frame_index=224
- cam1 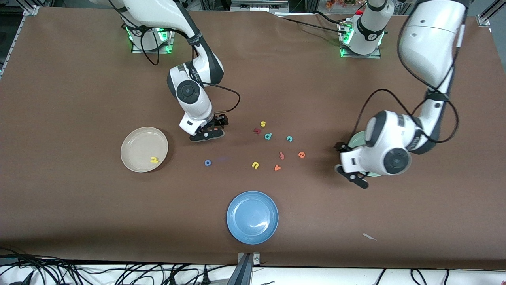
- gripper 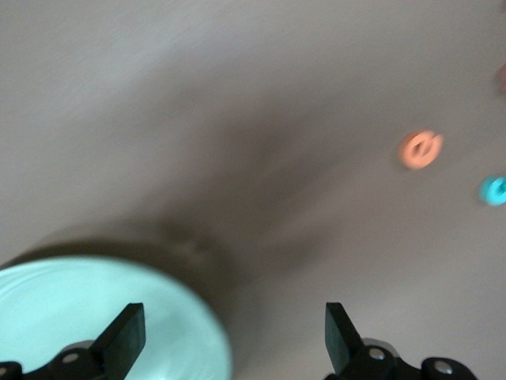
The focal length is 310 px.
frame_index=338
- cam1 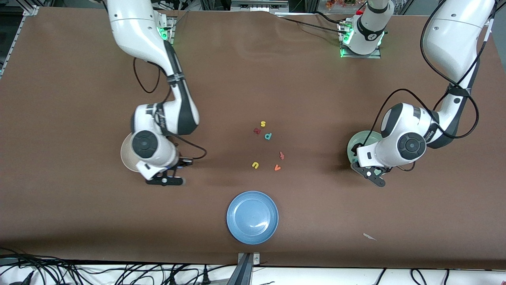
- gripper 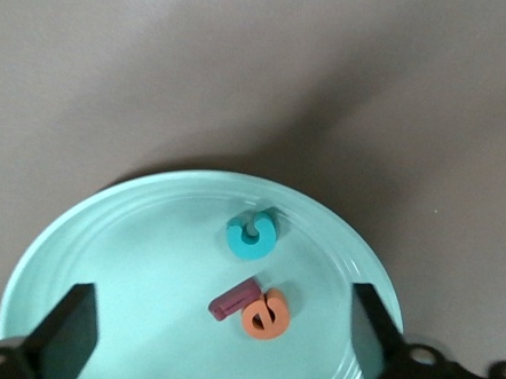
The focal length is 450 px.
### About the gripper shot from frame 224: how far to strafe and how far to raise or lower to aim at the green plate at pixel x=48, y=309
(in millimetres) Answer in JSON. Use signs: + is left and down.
{"left_mm": 130, "down_mm": 20}

